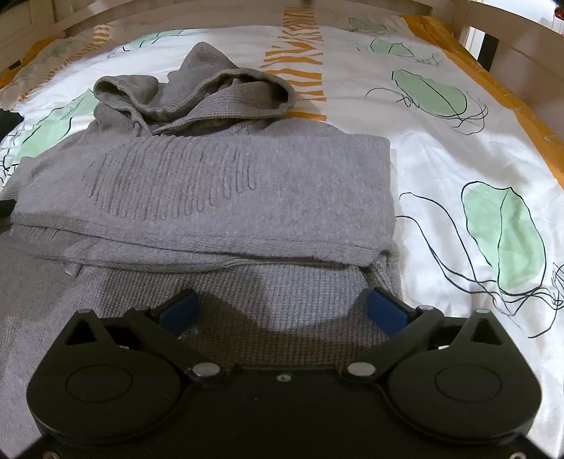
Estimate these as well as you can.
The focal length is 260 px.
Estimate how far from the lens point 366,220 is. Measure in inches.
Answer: 6.3 in.
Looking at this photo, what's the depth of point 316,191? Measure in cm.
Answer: The camera is 17.9 cm from point 316,191.
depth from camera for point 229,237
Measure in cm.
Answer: The camera is 15.6 cm from point 229,237.
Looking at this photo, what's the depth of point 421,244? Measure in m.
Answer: Close to 0.160 m.
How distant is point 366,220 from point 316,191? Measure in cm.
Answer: Estimated: 4.0 cm.
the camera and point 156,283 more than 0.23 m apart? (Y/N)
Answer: N
